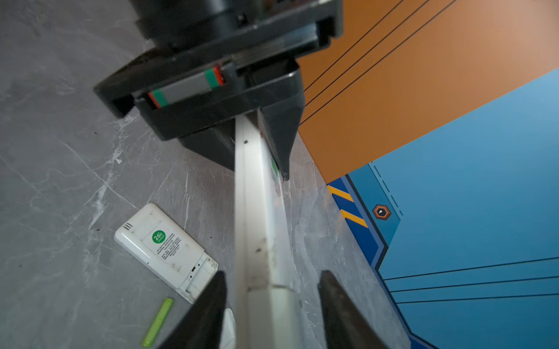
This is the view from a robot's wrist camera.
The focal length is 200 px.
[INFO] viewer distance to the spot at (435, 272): 527 mm.
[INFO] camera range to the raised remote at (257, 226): 80 mm.
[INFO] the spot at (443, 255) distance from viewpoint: 508 mm.
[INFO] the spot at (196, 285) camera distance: 260 mm.
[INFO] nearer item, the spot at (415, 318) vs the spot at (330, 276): The spot at (330, 276).
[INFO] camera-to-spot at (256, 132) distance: 105 mm.
